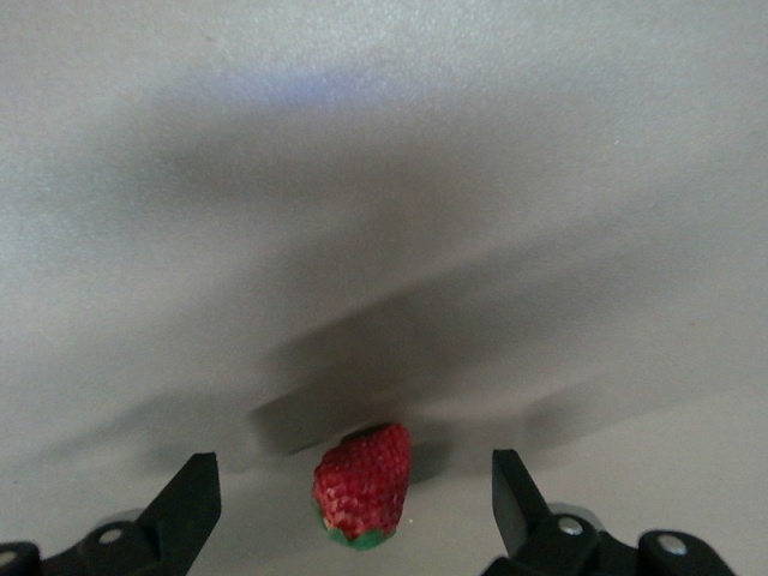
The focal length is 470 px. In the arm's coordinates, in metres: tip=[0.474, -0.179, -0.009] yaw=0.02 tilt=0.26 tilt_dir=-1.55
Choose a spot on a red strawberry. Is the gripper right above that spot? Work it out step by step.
Red strawberry: pixel (361, 474)
Spot straight below the gripper: (356, 458)
Error right in the picture ≈ 0.002 m
Error up in the picture ≈ 0.008 m, after correcting for the viewing angle (in raw pixels, the point is below the landing spot)
Picture right, in the arm's axes = (cos(yaw), sin(yaw)) = (cos(0.02), sin(0.02)) = (1.000, 0.020)
Picture up, in the arm's axes = (-sin(yaw), cos(yaw)) = (-0.020, 1.000)
Move = error right × picture right + error up × picture up = 0.002 × (1.000, 0.020) + 0.008 × (-0.020, 1.000) = (0.002, 0.008) m
New position = tip + move = (0.474, -0.179) + (0.002, 0.008) = (0.476, -0.171) m
Length of the move = √(0.002² + 0.008²) = 0.008 m
Lined up (within 0.02 m)? 0.008 < 0.02, so yes
